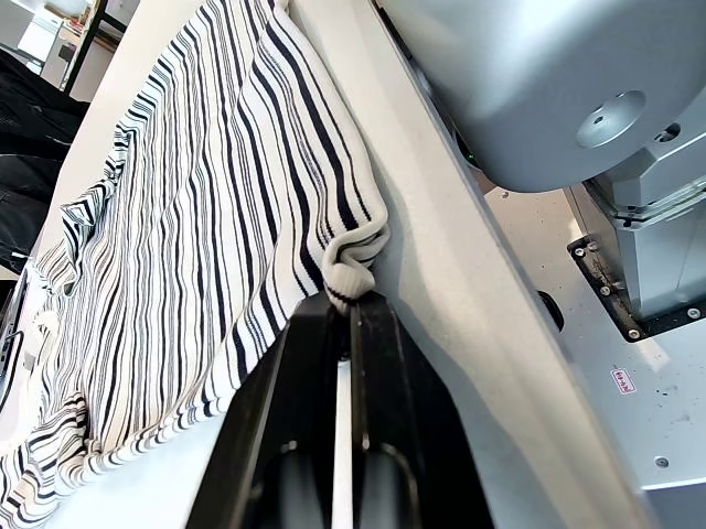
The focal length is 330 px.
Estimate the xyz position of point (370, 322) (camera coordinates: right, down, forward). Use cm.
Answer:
(0.3, 0.9, 7.3)

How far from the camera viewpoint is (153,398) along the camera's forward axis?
0.166 metres

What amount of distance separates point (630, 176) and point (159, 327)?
0.980 feet

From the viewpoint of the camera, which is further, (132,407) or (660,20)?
(132,407)

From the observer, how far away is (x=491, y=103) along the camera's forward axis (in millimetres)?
110

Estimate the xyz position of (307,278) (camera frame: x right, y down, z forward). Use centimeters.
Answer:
(-1.5, -0.2, 10.5)

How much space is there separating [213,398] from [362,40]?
0.486 ft

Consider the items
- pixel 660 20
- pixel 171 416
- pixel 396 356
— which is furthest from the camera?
pixel 171 416

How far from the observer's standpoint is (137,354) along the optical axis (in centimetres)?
18.7

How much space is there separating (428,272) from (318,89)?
3.55 inches

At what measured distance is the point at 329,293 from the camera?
0.085 meters

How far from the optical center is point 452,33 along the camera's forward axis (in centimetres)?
10.7

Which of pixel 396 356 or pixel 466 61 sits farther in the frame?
pixel 466 61

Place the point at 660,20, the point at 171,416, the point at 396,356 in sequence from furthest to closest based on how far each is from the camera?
the point at 171,416 → the point at 660,20 → the point at 396,356

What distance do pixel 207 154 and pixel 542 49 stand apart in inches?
6.75

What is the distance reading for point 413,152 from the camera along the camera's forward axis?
107 millimetres

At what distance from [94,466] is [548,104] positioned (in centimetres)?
26.8

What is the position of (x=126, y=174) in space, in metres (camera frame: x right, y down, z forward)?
(-0.219, -0.104, 0.321)

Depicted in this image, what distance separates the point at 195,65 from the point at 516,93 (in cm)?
25.1

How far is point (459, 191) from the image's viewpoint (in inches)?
3.74

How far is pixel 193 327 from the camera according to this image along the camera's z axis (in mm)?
158

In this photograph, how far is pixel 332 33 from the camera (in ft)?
0.462

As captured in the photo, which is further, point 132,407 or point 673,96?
point 132,407
